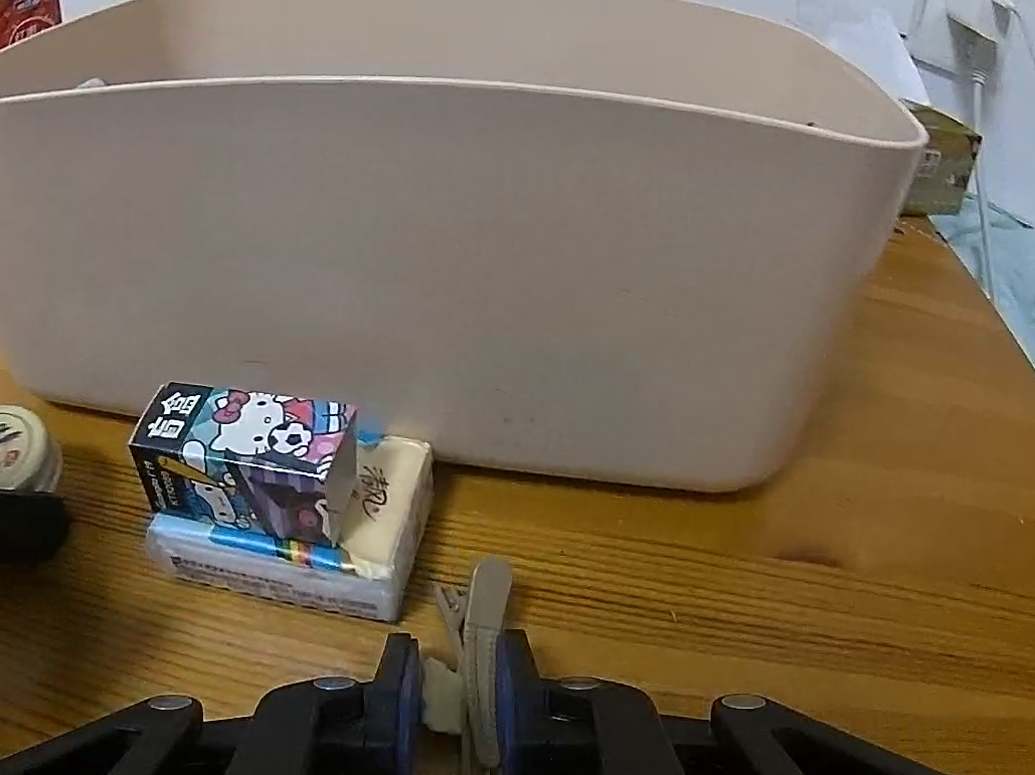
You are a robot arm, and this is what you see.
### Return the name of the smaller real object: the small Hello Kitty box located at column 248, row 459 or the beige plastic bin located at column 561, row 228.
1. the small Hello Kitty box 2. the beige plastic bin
1

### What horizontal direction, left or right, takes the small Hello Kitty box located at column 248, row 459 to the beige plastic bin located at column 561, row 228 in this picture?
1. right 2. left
1

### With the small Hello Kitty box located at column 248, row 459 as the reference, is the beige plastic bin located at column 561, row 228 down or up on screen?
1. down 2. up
2

